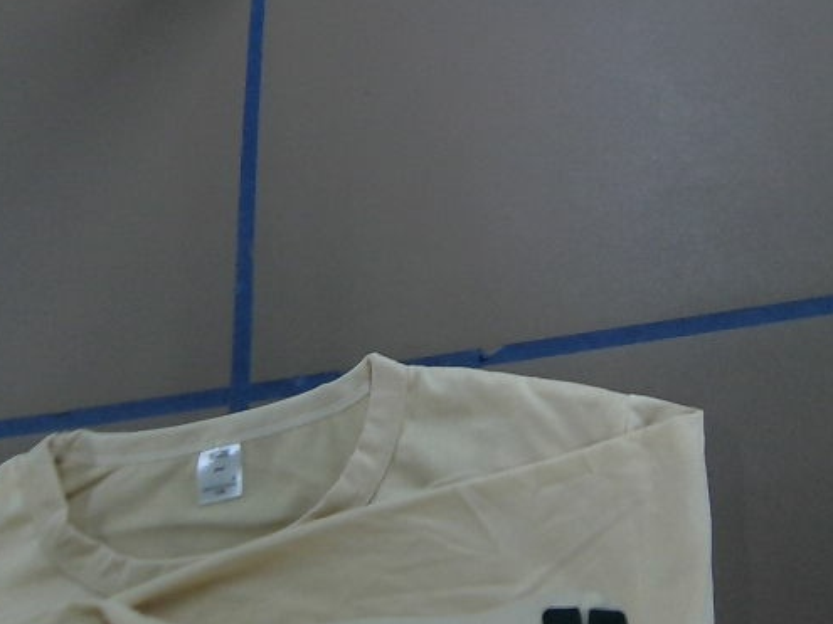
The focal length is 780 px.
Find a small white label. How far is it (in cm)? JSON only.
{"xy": [221, 463], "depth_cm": 38.2}
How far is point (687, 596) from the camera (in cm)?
33.6
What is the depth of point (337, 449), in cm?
38.2
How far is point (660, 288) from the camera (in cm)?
41.0
